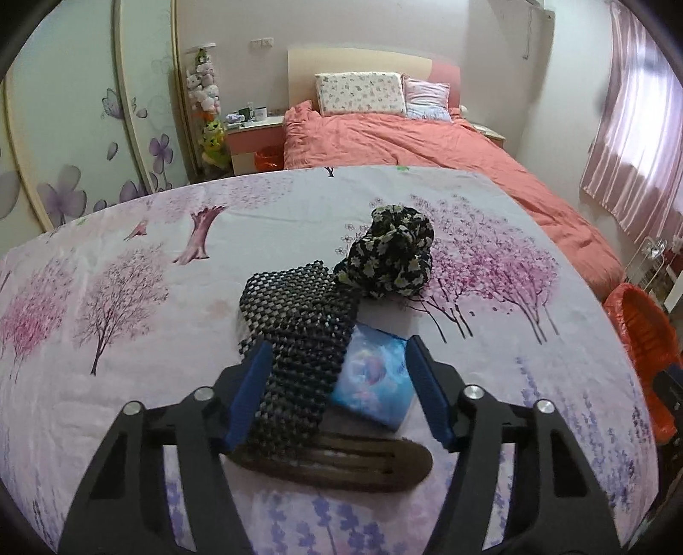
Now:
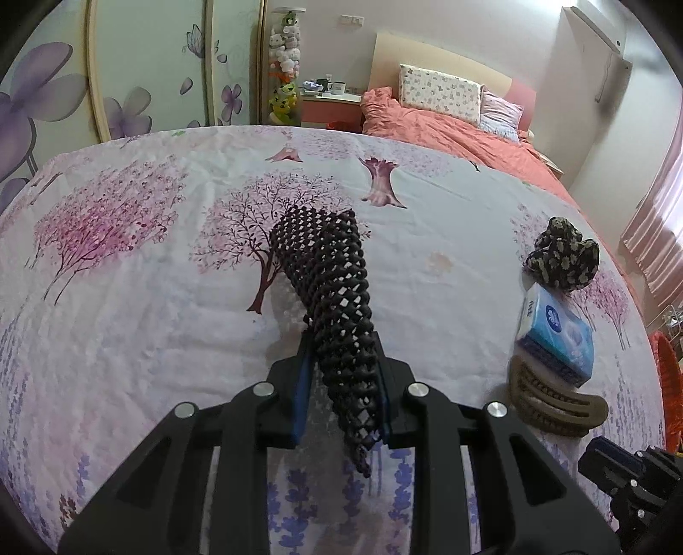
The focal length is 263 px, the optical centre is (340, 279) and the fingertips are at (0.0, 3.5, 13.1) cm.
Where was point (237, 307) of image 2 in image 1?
[86, 372]
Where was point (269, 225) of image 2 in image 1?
[109, 305]
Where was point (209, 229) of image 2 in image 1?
[79, 316]
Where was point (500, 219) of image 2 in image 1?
[329, 230]
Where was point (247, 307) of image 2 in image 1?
[90, 371]
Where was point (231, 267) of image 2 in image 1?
[86, 343]
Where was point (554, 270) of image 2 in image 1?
[362, 280]
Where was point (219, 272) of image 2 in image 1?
[80, 348]
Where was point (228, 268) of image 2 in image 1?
[84, 344]
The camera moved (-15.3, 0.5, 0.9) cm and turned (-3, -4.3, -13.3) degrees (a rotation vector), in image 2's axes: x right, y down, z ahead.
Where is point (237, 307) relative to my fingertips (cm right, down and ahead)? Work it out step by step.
Same point in image 1: (86, 372)
Lens distortion: too large to triangulate
Depth by eye ≈ 13.6 cm
Right of the camera ≈ -5.7 cm
Down from the camera ≈ 1.5 cm
From the fingertips = (right, down, depth) − fingertips = (-5.7, 1.5, 13.6) − (0.0, 3.5, 13.1) = (-5.7, -2.0, 0.5) cm
Between the fingers? no
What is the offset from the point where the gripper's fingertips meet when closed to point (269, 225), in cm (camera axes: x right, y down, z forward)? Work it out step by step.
Same point in image 1: (109, 305)
Lens distortion: too large to triangulate
Depth by eye ≈ 18.0 cm
Right of the camera ≈ -5.0 cm
Down from the camera ≈ -3.9 cm
From the fingertips = (right, down, depth) − fingertips = (-5.0, -3.9, 18.0) − (0.0, 3.5, 13.1) = (-5.0, -7.4, 4.9) cm
Between the fingers? no
